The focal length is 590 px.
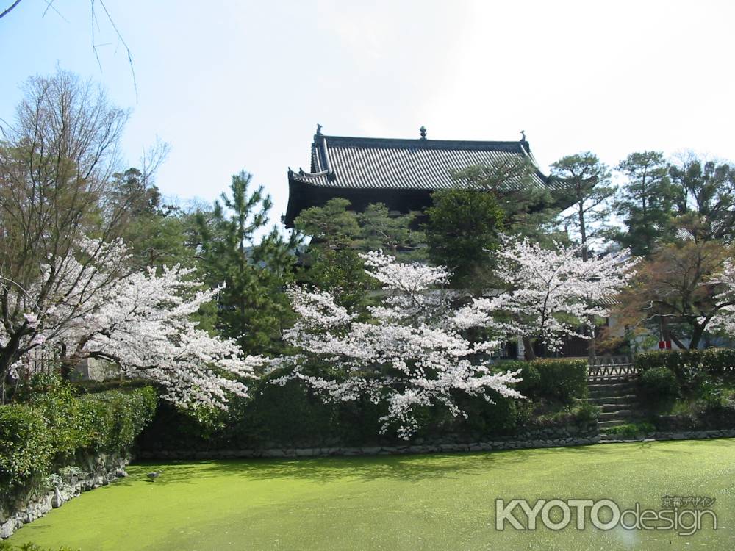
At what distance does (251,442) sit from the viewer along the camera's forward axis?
36.2 feet

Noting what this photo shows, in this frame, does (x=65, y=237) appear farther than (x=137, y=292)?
No

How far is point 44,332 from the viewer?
789cm

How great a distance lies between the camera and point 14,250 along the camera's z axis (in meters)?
7.04

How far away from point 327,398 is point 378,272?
2.85 meters

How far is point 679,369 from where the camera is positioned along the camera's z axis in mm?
13734

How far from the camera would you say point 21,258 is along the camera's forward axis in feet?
22.7

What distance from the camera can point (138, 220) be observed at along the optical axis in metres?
11.9

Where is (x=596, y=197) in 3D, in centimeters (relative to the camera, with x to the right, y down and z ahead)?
(747, -255, 1927)

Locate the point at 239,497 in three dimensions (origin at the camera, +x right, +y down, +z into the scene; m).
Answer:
(-1.64, 2.84, 7.57)

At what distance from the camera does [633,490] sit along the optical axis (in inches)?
269

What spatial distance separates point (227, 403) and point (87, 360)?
10.8 ft

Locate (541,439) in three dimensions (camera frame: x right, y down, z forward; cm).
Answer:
(342, 323, 1160)

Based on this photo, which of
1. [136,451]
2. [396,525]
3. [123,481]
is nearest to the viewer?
[396,525]

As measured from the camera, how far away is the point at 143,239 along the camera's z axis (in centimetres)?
1355

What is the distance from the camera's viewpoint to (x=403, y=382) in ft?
36.9

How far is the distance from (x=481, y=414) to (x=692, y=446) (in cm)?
382

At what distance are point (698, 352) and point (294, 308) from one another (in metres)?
9.60

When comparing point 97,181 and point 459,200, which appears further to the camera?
point 459,200

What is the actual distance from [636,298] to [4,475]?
1383 centimetres

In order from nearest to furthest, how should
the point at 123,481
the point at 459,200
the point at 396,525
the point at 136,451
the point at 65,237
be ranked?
the point at 396,525, the point at 65,237, the point at 123,481, the point at 136,451, the point at 459,200

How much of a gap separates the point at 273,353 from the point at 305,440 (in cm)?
238

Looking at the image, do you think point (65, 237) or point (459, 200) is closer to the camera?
point (65, 237)
